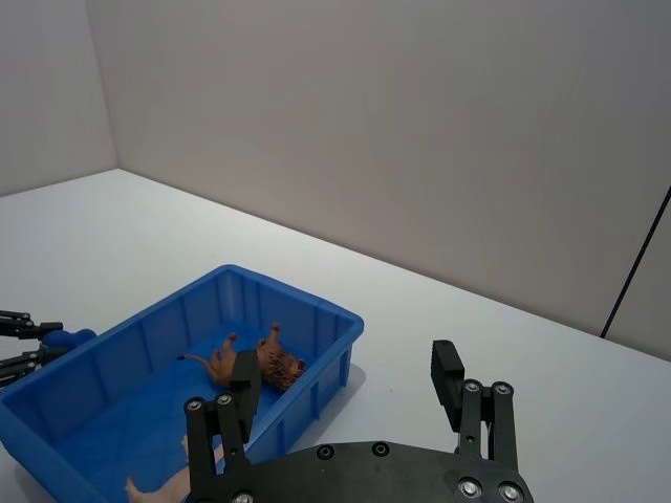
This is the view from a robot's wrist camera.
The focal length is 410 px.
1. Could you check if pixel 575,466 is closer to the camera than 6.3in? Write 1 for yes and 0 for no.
0
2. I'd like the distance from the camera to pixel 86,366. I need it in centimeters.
33.2
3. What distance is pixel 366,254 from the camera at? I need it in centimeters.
63.9
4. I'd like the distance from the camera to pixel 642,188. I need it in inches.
16.2
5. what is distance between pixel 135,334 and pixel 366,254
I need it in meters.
0.362
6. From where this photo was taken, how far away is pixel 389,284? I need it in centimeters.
56.7
